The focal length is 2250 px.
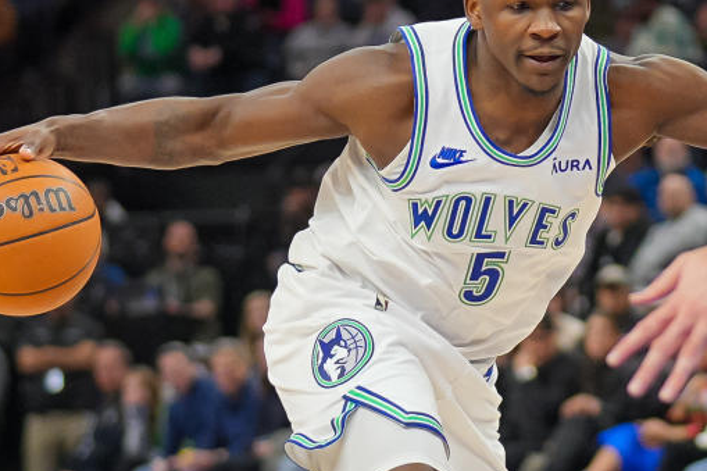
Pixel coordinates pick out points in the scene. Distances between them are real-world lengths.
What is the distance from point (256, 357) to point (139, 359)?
1.42 metres

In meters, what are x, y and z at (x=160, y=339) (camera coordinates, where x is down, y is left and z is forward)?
(0.73, 1.35, 15.79)

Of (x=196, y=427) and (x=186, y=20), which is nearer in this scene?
(x=196, y=427)

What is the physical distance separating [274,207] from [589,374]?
3.98 metres

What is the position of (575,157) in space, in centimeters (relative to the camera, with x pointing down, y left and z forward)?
(-17, -48, 481)

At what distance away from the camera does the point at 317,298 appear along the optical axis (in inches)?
191

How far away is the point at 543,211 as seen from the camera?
4.81m

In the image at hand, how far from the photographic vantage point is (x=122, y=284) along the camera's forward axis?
53.3ft

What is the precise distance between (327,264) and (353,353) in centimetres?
36

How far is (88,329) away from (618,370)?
428 cm

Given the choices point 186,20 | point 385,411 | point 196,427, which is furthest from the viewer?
point 186,20

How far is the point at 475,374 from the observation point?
4893mm

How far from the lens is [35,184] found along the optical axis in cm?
504

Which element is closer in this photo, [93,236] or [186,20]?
[93,236]

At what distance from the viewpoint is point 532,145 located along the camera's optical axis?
4.81 meters

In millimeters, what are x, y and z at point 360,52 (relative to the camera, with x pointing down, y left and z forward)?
(-394, -15, 4858)

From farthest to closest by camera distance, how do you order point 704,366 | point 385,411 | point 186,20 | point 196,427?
point 186,20 → point 196,427 → point 704,366 → point 385,411

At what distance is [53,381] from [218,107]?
434 inches

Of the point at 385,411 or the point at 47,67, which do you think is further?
the point at 47,67

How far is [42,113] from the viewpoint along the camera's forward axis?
18.6 meters

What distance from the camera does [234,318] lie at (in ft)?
52.2

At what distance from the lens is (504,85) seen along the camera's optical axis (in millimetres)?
4821

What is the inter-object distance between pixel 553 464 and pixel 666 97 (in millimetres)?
8476
